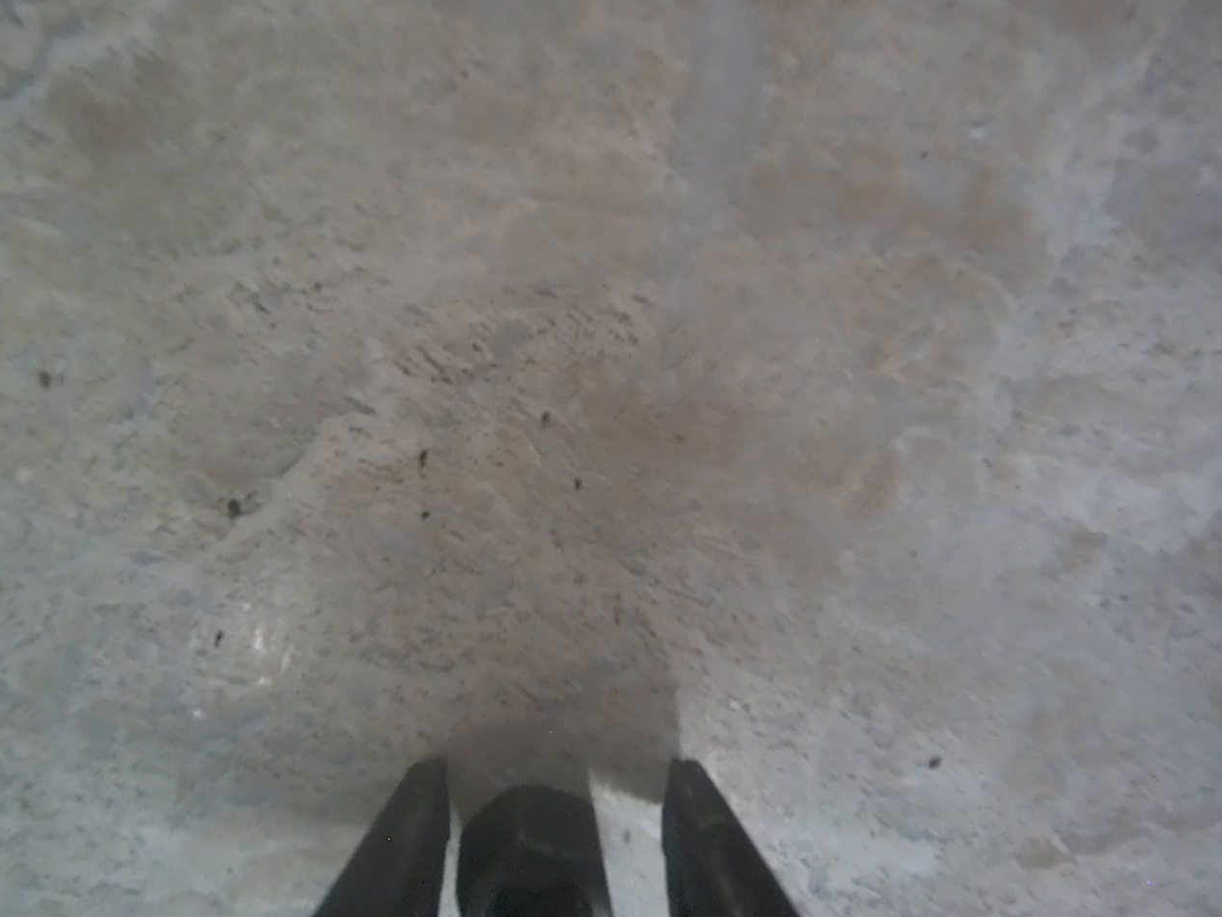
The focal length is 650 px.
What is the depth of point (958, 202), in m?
0.084
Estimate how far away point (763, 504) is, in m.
0.090
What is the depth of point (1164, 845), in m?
0.107
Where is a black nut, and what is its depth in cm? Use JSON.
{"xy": [533, 879], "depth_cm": 8.6}
